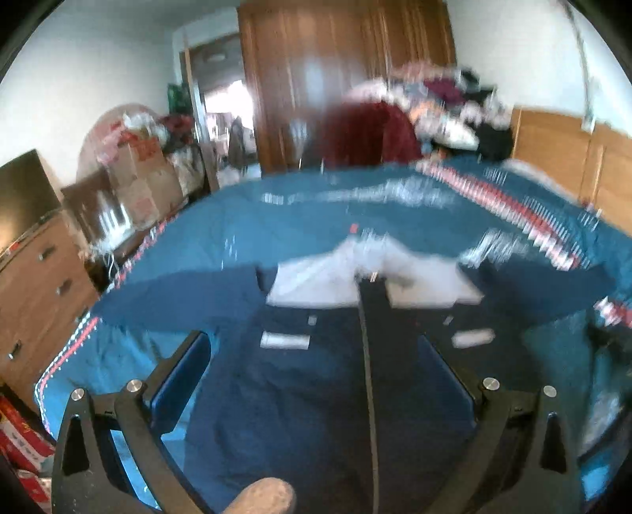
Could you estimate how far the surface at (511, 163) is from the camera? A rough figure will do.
The distance from the camera to the surface at (511, 163) is 1.01 m.

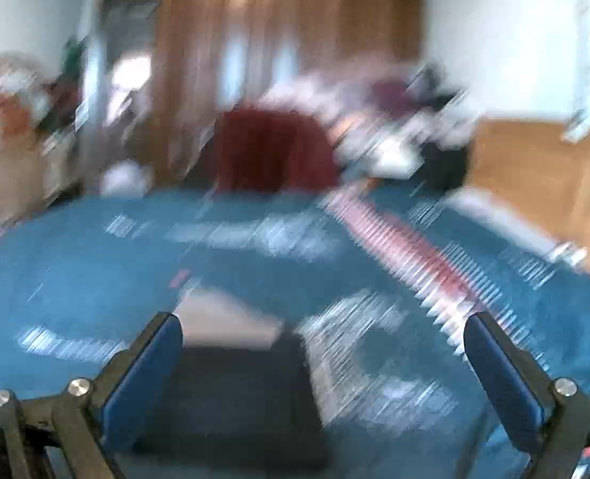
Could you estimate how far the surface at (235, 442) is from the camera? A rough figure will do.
The distance from the camera to the surface at (235, 442) is 0.35 m.

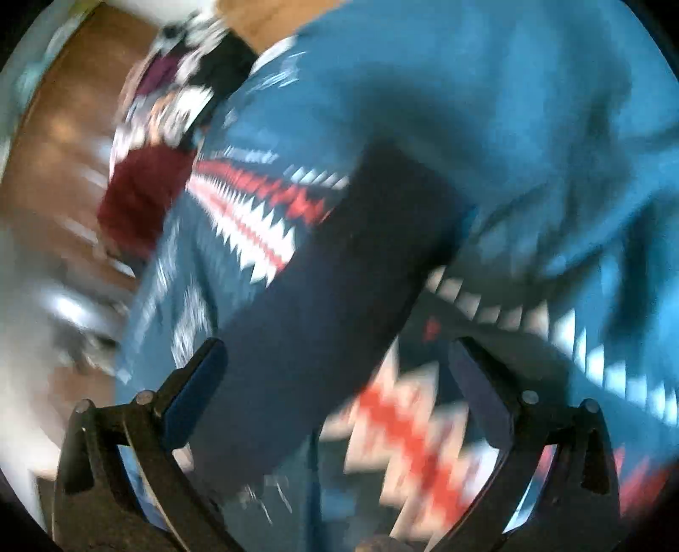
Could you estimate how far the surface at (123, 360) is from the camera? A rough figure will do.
The distance from the camera to the surface at (123, 360) is 0.81 m.

